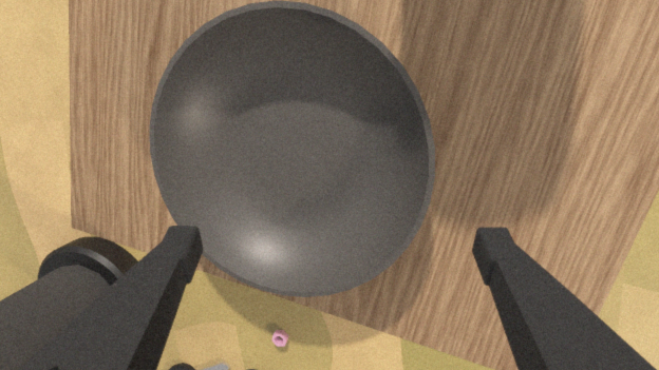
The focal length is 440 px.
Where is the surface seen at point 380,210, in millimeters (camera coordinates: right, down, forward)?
(28, 14, 244)

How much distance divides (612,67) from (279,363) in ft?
0.880

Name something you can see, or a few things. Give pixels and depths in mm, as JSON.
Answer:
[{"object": "nut", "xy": [278, 339], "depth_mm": 304}, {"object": "key", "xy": [190, 367], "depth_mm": 334}, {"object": "bowl", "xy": [293, 148], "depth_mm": 257}]

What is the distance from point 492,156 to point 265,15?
136 millimetres

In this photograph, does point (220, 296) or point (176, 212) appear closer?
point (176, 212)

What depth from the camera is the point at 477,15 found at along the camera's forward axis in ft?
0.708

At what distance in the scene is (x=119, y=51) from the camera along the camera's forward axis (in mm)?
274

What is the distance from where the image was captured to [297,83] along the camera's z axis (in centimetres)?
24.6

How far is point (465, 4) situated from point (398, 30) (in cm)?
3.4

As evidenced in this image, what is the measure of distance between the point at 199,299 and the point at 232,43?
0.182 meters

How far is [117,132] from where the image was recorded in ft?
0.956

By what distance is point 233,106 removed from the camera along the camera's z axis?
0.844 feet

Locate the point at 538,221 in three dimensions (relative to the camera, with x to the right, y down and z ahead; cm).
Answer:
(11.2, 2.0, 23.7)

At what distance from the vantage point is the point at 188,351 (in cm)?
33.2

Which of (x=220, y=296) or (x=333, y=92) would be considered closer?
(x=333, y=92)

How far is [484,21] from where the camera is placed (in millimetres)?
216

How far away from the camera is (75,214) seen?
322mm

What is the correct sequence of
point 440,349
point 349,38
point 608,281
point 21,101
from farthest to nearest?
point 21,101 > point 440,349 > point 608,281 > point 349,38
